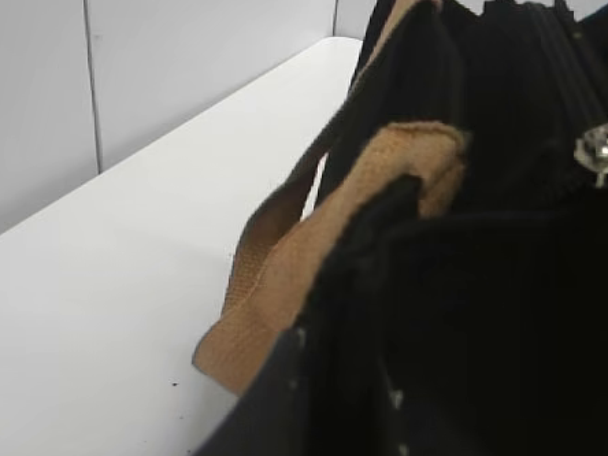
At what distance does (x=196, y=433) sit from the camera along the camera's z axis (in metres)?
0.240

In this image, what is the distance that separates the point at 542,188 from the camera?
0.400 feet

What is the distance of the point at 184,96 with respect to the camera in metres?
0.470

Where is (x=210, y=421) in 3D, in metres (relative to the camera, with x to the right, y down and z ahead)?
(-0.033, 0.069, 0.245)

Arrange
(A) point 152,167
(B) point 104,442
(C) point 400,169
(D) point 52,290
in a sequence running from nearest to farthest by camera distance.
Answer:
1. (C) point 400,169
2. (B) point 104,442
3. (D) point 52,290
4. (A) point 152,167

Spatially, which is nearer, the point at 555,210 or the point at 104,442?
the point at 555,210

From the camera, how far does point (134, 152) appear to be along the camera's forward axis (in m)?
0.436

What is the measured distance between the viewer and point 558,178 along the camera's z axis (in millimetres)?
120

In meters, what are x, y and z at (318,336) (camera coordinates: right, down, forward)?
(0.002, 0.015, 0.094)

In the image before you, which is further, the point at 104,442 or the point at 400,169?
the point at 104,442

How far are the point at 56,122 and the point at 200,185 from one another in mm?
86

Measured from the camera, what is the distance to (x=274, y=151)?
0.450m

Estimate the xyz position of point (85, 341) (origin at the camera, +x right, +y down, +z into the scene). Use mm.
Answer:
(-88, 45, 277)

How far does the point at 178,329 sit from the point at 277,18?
0.352 meters

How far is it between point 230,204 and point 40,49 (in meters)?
0.126

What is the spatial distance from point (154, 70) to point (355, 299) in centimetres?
36.7

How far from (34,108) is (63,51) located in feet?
0.112

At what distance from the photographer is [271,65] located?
581mm

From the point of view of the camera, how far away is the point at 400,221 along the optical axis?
110 millimetres

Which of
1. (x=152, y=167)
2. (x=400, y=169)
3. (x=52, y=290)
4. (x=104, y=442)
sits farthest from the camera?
(x=152, y=167)

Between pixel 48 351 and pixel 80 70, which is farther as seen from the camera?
pixel 80 70

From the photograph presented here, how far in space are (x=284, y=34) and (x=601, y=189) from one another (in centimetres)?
49.3

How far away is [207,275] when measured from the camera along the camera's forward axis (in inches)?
12.67
